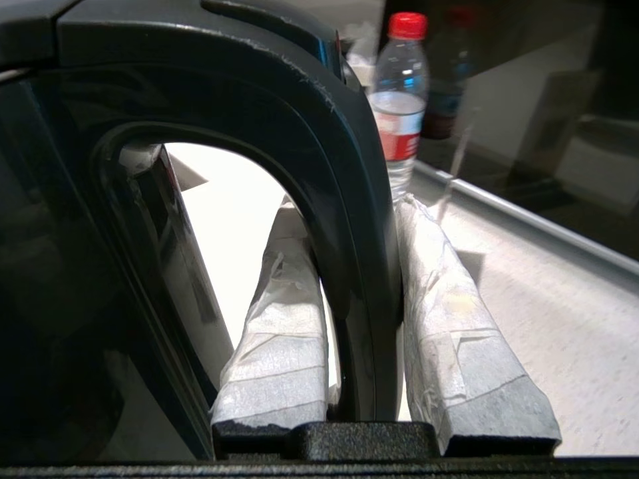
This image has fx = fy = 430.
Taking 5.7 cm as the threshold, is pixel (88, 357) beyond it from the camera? Yes
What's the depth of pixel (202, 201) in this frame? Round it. 49 cm
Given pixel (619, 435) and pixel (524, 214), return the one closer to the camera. Pixel (619, 435)
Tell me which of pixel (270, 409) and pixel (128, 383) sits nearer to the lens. Pixel (270, 409)
